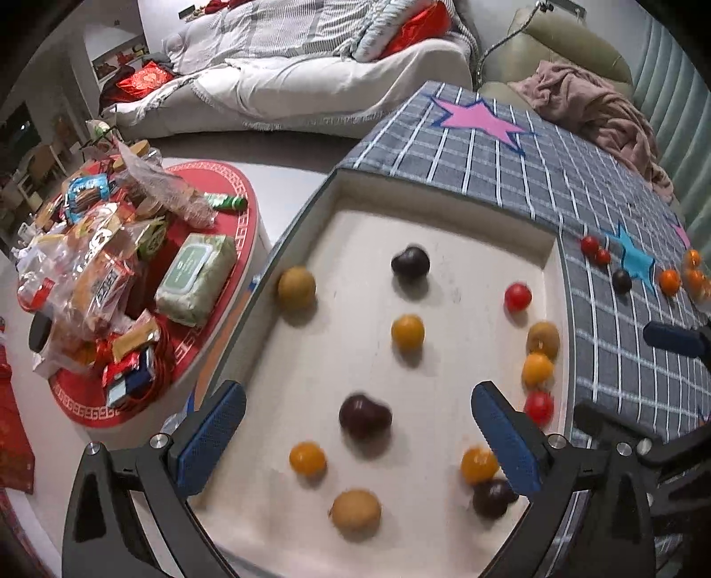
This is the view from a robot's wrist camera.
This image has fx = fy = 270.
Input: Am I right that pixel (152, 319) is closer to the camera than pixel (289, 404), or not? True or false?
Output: False
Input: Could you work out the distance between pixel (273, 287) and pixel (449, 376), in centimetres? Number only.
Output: 12.8
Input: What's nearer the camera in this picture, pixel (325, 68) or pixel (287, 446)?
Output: pixel (287, 446)
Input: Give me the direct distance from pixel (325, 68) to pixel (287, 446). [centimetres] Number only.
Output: 118.7
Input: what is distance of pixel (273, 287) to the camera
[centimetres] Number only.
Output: 17.4
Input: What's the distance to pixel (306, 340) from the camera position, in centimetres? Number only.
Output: 17.7
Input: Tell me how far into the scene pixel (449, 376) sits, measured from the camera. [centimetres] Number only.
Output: 16.5
